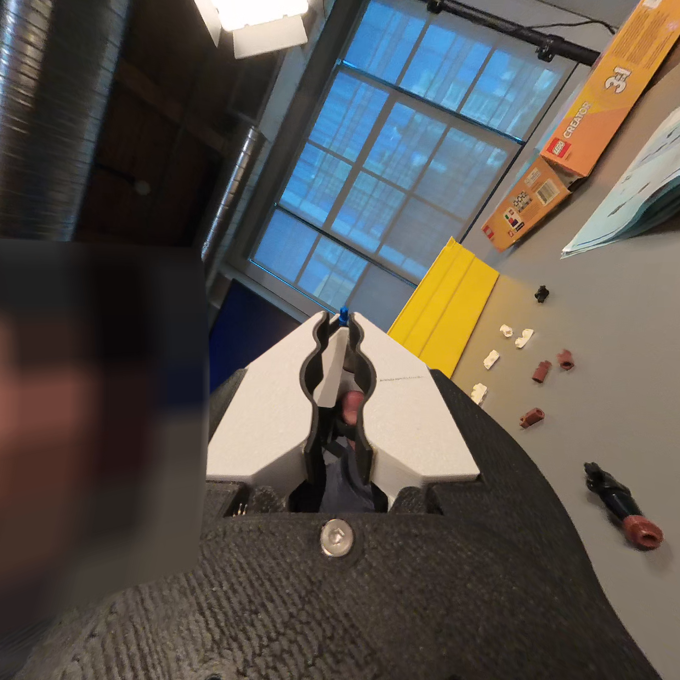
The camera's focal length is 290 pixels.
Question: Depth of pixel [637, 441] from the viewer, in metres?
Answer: 0.100 metres

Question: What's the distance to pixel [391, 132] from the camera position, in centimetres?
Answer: 292.6 centimetres

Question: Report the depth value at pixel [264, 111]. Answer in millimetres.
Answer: 2311 millimetres

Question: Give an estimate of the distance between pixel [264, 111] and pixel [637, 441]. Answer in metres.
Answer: 2.992 metres

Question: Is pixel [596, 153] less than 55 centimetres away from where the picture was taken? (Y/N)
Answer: Y

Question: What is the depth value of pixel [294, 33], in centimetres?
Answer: 87.3 centimetres

